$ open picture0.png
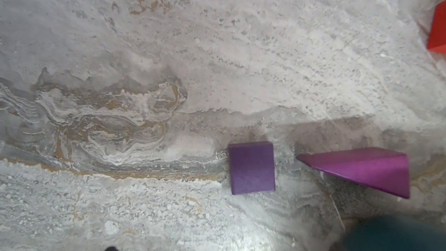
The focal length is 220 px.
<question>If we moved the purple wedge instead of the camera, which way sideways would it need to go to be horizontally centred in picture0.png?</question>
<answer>Left</answer>
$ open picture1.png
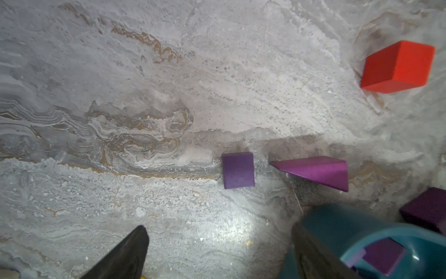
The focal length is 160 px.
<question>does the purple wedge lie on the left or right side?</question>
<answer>Right</answer>
